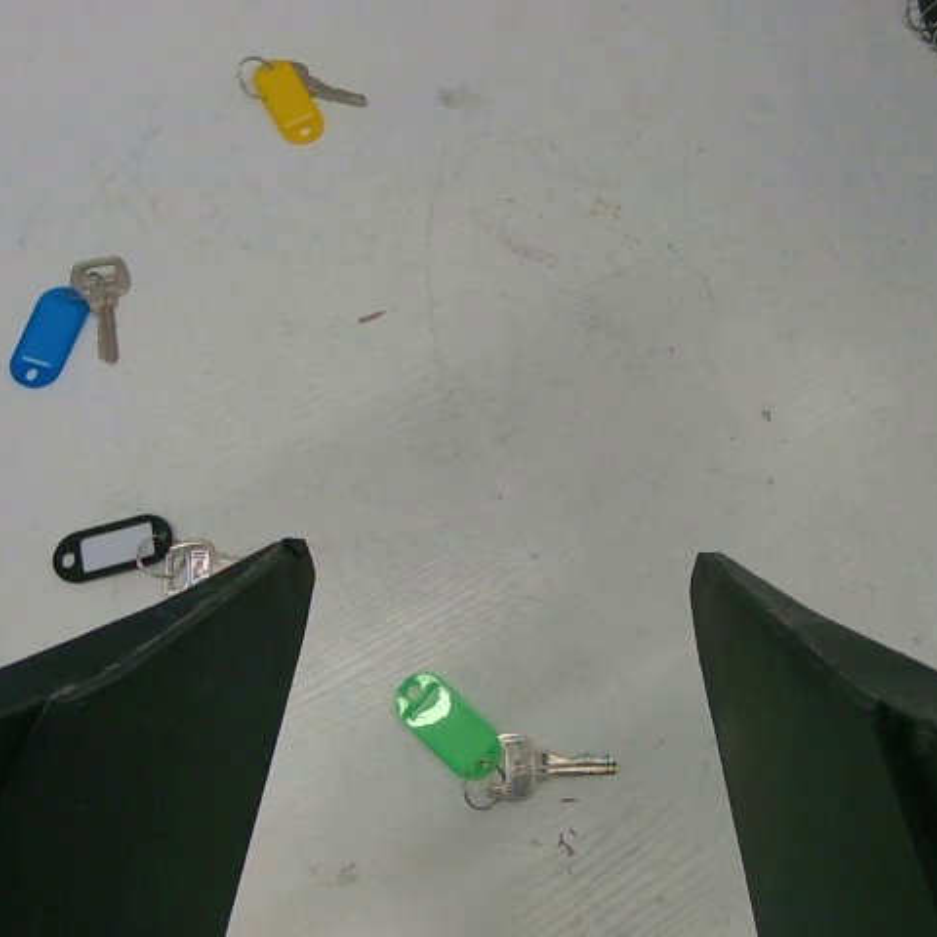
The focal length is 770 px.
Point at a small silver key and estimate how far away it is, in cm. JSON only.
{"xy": [529, 766], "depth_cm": 29.9}
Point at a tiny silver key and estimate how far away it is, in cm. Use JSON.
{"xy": [100, 282], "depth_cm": 34.8}
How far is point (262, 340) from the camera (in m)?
0.346
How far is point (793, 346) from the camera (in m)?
0.357
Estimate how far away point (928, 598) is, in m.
0.327
